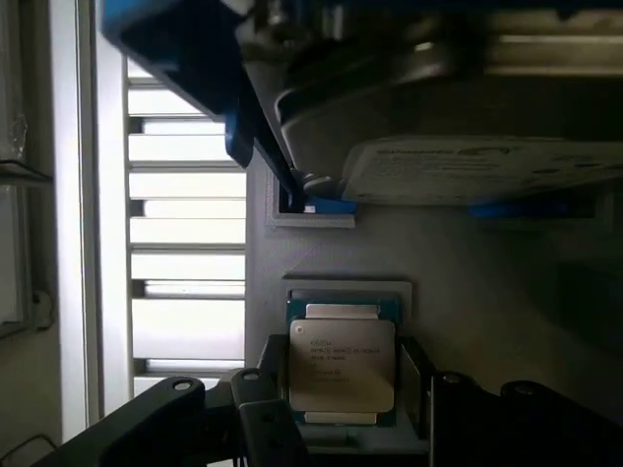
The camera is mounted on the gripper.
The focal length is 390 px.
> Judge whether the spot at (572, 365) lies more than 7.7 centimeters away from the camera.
yes
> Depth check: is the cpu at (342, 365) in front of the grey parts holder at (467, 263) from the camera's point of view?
yes
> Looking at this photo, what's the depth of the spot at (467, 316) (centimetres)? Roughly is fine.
roughly 18 centimeters
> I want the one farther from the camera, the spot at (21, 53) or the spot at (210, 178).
the spot at (21, 53)
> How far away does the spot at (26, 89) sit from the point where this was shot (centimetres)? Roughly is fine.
roughly 96 centimeters
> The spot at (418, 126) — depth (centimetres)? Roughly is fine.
roughly 5 centimeters
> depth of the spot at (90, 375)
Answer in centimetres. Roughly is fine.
roughly 19 centimeters
